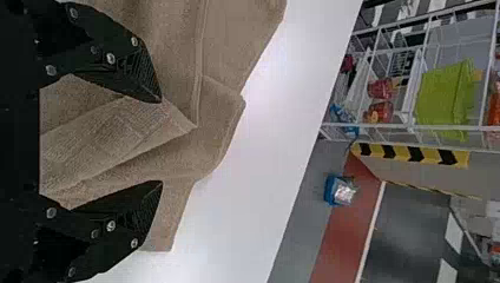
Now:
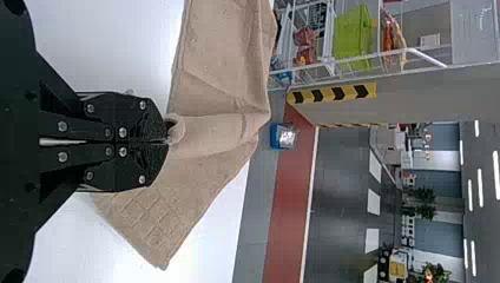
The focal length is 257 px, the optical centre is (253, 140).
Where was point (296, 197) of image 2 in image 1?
[345, 260]
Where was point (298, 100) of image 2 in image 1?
[365, 153]
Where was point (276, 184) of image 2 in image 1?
[323, 242]
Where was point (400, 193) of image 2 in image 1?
[486, 270]
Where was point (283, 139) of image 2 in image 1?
[339, 194]
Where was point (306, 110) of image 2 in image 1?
[372, 164]
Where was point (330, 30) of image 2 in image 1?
[416, 83]
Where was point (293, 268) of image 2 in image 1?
out of view
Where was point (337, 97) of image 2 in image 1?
[414, 158]
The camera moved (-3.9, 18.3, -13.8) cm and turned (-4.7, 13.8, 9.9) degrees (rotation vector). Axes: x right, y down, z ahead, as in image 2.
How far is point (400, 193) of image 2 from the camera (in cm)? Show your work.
Same point in image 1: (486, 270)
Lens distortion: small
Without the rotation = (486, 270) rotated by (4.7, -13.8, -9.9) degrees = (400, 197)
Disparity in y = 197 - 193 = 4 px, too small to triangulate
Estimated depth ~ 1128.7 cm
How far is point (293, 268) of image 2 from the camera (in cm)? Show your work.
Same point in image 1: out of view, so can't triangulate
Estimated depth ~ 259.5 cm
